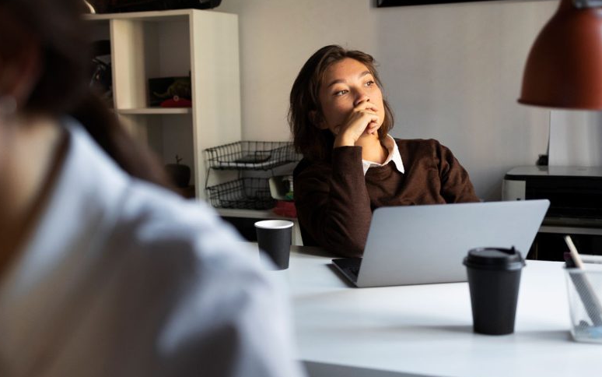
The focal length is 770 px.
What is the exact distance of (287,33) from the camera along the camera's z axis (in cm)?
354

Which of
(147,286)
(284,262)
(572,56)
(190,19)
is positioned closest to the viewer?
(147,286)

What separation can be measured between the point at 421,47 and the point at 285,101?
2.18ft

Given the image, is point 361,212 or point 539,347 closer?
point 539,347

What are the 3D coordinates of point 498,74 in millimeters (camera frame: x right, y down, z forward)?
(815, -470, 3241)

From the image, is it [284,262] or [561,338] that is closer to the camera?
[561,338]

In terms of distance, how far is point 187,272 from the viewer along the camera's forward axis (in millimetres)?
556

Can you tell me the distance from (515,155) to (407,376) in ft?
7.45

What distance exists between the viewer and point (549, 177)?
289cm

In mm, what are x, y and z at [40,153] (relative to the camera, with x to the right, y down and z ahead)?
(-204, -28, 597)

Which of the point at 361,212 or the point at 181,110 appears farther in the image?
the point at 181,110

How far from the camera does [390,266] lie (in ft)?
5.15

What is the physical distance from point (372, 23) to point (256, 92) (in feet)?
2.08

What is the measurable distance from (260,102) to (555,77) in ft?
8.31

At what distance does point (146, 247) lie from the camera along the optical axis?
0.57 metres

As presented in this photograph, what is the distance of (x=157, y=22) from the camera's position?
12.2ft

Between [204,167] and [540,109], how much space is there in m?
1.44

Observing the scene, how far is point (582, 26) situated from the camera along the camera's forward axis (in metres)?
1.19

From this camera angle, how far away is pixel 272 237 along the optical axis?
5.65 feet

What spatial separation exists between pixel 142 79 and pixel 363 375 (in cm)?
277

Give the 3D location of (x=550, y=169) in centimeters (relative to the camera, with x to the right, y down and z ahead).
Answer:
(97, -7, 306)

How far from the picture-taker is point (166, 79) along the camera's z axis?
142 inches

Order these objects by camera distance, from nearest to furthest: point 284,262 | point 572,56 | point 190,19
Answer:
point 572,56, point 284,262, point 190,19
